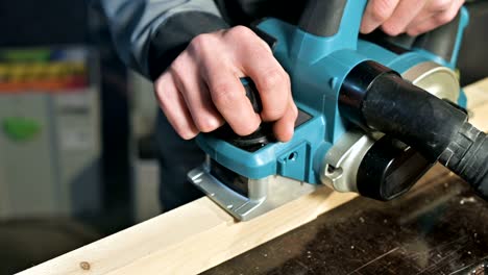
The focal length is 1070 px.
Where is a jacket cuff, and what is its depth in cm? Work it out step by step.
Pixel: (178, 38)
Opposite edges: (147, 63), (211, 14)
Apparent size = sqrt((211 - 147)^2 + (63 - 14)^2) = 81 px
Physical size ≈ 6.5 cm
Distance = focal length * physical size / apparent size = 1070 * 6.5 / 81 = 85.9 cm
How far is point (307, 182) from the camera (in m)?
0.812
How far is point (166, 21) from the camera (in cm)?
87.4
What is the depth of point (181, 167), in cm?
103.0
